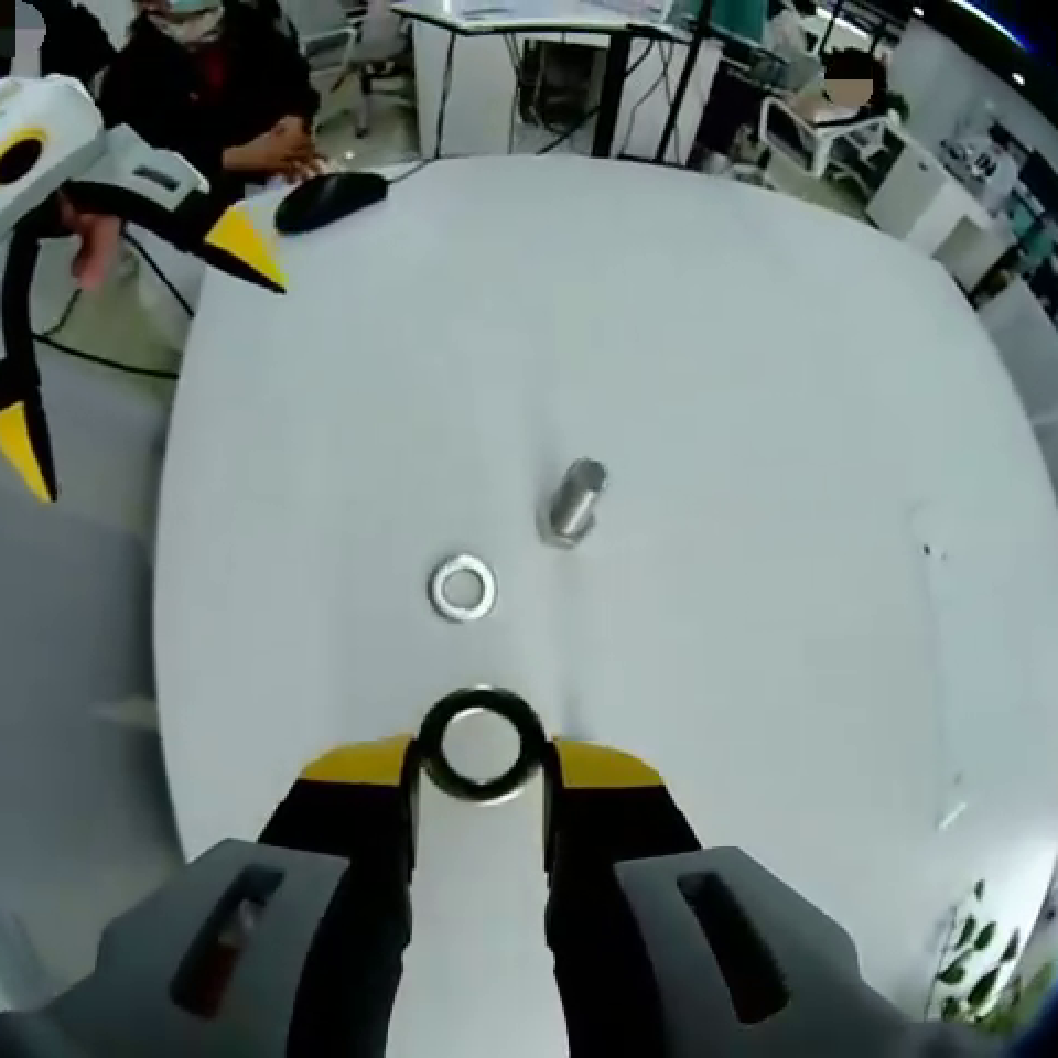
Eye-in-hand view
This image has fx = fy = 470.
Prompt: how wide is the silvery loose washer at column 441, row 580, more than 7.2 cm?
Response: Nope.

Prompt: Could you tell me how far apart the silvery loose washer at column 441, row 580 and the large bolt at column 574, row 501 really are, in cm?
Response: 8 cm.

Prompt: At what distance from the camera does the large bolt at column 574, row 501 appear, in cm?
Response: 21 cm.

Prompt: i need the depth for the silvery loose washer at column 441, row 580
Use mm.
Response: 250 mm.

